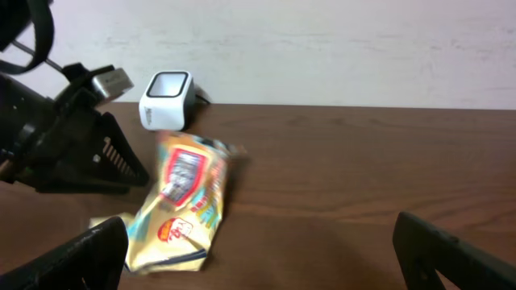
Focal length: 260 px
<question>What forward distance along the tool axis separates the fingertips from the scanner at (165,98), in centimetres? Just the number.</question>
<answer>39</answer>
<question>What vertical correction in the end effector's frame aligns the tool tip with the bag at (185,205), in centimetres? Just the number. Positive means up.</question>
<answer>-10</answer>
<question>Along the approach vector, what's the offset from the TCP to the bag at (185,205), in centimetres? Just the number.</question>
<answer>15</answer>
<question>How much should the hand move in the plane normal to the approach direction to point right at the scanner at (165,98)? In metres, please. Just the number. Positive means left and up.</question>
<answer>[+0.17, -0.05]</answer>
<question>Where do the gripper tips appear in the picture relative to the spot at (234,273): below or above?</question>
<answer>Above</answer>
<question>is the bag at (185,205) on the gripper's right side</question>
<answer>No</answer>
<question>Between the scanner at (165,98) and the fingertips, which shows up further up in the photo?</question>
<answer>The scanner at (165,98)</answer>
